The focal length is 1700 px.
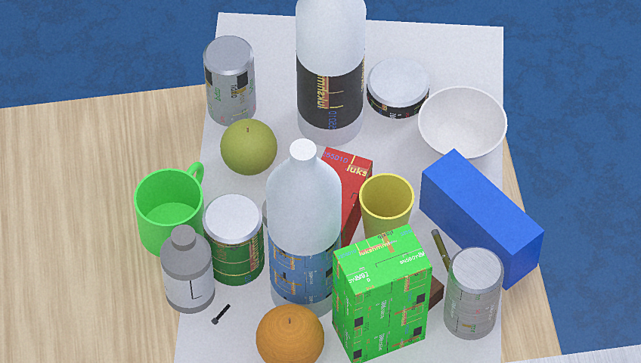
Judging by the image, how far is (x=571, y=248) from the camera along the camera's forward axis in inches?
127.47

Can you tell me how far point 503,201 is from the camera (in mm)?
2131

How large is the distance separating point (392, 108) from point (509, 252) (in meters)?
0.301

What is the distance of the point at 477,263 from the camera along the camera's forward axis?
6.689ft

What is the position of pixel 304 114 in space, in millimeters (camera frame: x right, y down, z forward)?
(-21, -88, 2249)

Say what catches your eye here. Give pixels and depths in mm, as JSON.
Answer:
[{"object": "can", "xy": [230, 79], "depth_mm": 2209}, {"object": "box", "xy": [380, 294], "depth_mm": 1976}]

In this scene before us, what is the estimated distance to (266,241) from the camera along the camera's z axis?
2199 mm

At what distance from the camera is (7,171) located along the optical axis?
226.1 cm

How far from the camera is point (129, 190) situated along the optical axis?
7.361 feet

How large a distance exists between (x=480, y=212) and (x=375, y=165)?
0.660 feet

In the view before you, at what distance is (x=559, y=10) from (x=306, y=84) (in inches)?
58.59

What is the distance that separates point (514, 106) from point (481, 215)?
4.373ft

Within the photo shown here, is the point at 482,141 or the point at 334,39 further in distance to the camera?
the point at 482,141

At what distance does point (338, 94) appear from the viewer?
86.07 inches

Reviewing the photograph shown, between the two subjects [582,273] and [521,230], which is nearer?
[521,230]

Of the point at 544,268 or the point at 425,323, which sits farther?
the point at 544,268

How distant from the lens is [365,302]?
77.85 inches

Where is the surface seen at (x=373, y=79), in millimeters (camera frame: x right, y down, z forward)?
(71, -137, 2301)
